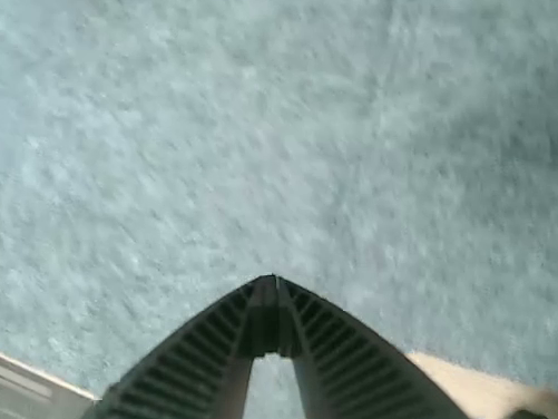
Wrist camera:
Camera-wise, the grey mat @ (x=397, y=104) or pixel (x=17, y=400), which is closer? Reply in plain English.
Comparing how far the grey mat @ (x=397, y=104) and pixel (x=17, y=400) are from the camera, the nearer is the grey mat @ (x=397, y=104).

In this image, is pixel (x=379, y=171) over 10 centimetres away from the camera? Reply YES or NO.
YES

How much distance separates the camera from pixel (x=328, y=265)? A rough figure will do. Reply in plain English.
The z-distance from the camera to pixel (x=328, y=265) is 25 centimetres.

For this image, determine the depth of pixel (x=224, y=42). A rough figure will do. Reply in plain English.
The range from the camera to pixel (x=224, y=42) is 25 centimetres.

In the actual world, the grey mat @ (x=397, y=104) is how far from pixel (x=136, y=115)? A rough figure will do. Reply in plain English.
Taking depth into account, the grey mat @ (x=397, y=104) and pixel (x=136, y=115) are 14 centimetres apart.

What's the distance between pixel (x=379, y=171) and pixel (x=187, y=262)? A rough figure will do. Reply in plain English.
The 3D distance between pixel (x=379, y=171) and pixel (x=187, y=262) comes to 11 centimetres.

